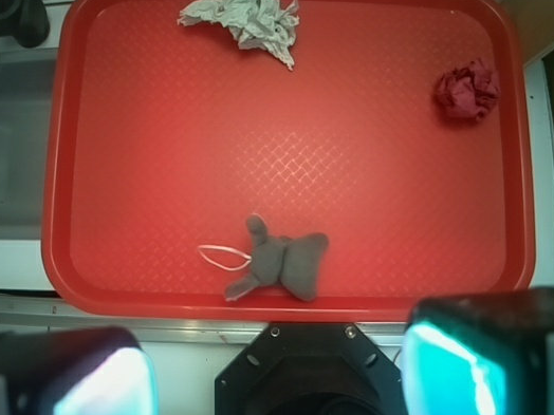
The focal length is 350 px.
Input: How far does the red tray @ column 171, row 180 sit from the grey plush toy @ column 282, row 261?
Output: 0.119 m
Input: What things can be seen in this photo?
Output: There is a red tray holding a grey plush toy with a string loop, a crumpled pale paper and a crumpled red ball, with dark gripper parts at the bottom edge.
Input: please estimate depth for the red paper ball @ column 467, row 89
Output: 0.291 m
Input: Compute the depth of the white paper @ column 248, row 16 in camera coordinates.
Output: 0.305 m
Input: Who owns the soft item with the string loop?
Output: I can't tell who owns it from the photo.
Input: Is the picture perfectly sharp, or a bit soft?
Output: A bit soft.
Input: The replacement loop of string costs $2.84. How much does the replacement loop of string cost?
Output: The replacement loop of string costs $2.84.
